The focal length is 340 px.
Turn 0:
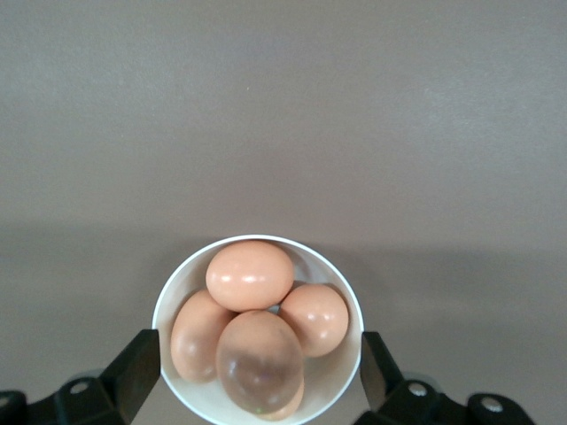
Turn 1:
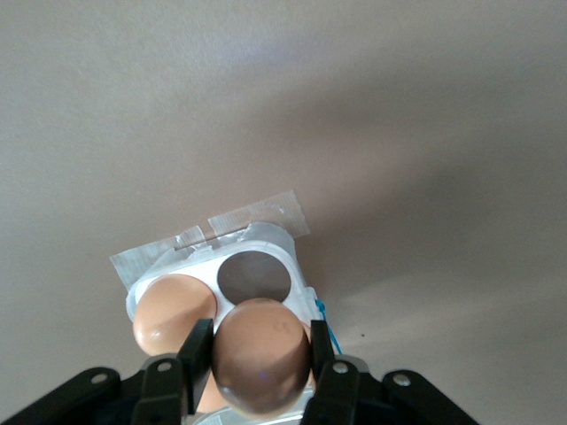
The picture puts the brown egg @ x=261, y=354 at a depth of fourteen centimetres.
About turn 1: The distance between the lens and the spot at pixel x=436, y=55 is eighteen centimetres.
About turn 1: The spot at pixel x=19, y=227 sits twenty-two centimetres from the camera.
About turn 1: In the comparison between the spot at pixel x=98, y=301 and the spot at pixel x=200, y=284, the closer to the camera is the spot at pixel x=200, y=284.
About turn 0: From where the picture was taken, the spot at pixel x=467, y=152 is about twenty-two centimetres away.
